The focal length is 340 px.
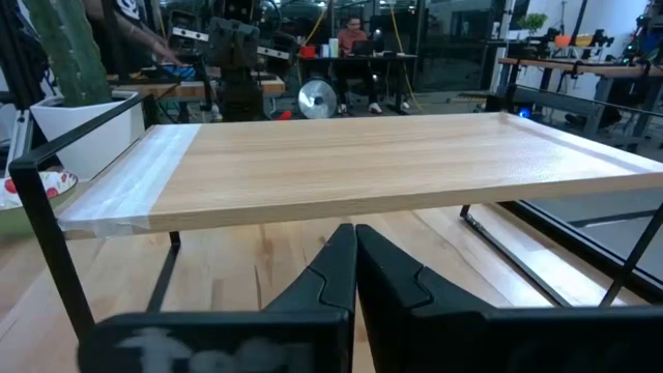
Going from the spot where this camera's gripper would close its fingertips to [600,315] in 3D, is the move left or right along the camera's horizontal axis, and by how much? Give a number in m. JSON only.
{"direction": "right", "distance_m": 0.018}

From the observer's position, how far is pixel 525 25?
3.223 metres

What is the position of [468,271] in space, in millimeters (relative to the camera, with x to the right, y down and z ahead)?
(149, 94, 362)

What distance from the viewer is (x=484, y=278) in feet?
1.156

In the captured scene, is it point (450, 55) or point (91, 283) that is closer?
point (91, 283)

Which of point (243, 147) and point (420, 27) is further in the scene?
point (420, 27)

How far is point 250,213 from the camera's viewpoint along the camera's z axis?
18.8 cm

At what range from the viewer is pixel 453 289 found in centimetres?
6.7

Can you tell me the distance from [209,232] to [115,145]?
0.781ft

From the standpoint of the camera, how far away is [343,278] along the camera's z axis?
0.233 ft

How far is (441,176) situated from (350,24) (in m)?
3.644

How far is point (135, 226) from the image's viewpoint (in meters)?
0.176

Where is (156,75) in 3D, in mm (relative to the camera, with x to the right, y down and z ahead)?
(-890, -565, 1723)

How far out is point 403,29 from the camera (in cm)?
357.4

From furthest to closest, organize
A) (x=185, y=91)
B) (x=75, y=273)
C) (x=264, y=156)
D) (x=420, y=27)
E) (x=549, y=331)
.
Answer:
(x=420, y=27)
(x=185, y=91)
(x=264, y=156)
(x=75, y=273)
(x=549, y=331)

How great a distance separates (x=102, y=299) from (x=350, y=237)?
331 mm

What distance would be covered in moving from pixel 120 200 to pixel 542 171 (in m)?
0.273

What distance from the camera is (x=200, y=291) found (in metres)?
0.331

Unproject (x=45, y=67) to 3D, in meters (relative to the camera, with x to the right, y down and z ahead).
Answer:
(-0.500, -0.206, 0.585)

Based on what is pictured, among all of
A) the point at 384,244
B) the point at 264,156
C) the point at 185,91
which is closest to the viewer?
the point at 384,244

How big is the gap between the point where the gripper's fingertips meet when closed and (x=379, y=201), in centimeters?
9.3

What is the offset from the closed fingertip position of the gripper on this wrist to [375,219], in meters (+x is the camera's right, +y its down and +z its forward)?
(0.052, 0.028, 0.354)

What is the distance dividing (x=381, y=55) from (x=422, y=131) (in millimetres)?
3558

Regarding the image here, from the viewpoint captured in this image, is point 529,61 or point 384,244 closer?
point 384,244

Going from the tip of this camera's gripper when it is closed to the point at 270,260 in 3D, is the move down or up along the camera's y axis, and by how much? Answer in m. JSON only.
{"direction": "down", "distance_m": 0.066}

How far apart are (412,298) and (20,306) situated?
1.328ft

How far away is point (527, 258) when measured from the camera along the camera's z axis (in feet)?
1.249
